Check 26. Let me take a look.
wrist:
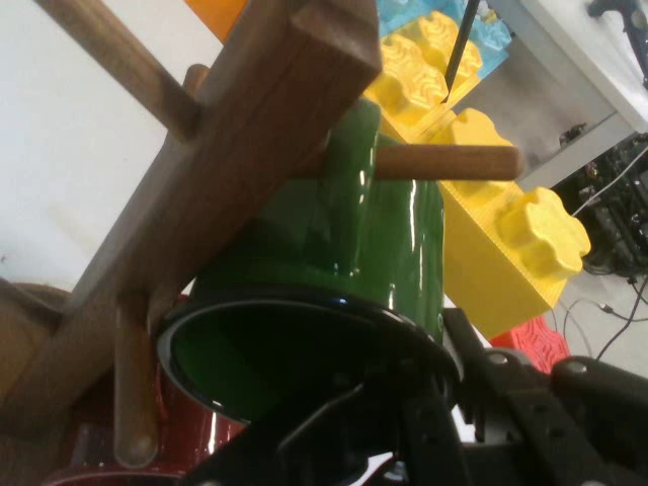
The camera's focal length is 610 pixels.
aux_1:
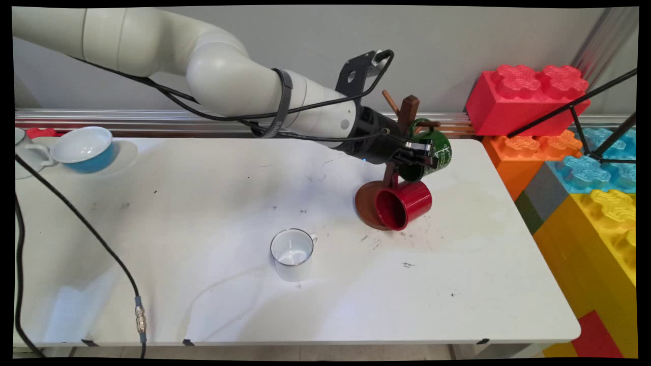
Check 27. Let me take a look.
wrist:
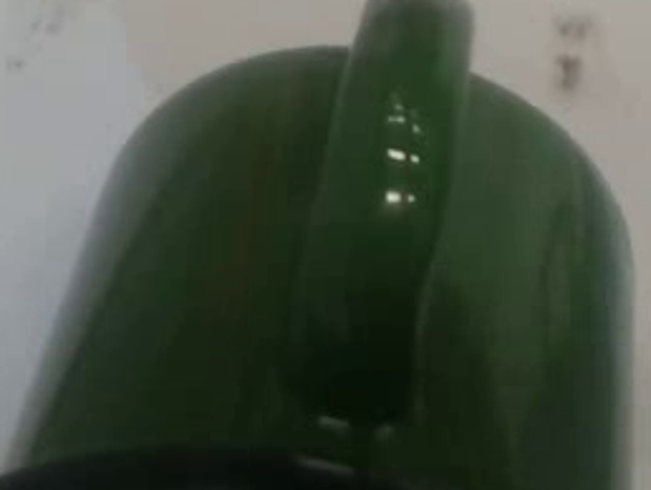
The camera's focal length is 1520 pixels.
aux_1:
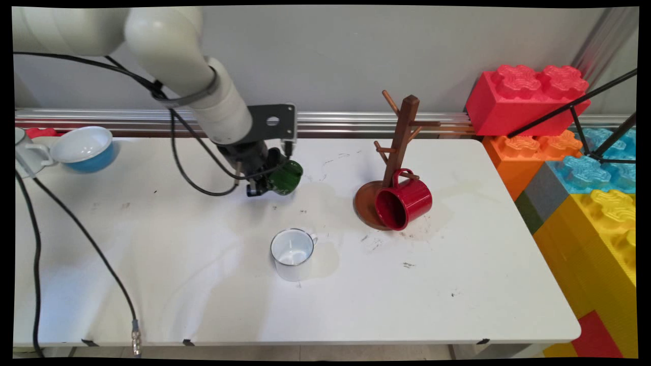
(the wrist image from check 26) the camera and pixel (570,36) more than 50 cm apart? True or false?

True

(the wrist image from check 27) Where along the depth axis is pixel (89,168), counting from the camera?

33.9 cm

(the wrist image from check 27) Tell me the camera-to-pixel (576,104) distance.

30.9 cm

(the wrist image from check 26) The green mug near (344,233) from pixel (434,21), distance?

96.0 cm

